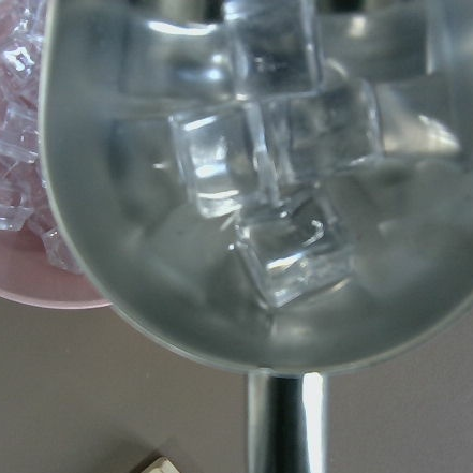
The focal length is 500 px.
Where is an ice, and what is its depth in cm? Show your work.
Position in the image: (293, 247)
Opposite edges: (246, 267), (343, 228)
Size in the image = √((343 - 246)² + (267 - 228)²) = 105 px
Physical size ≈ 2.4 cm
Depth = focal length · physical size / size in the image = 500 · 2.4 / 105 = 11.4 cm
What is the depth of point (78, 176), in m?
0.115
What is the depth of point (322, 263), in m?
0.110
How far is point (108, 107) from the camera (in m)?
0.118
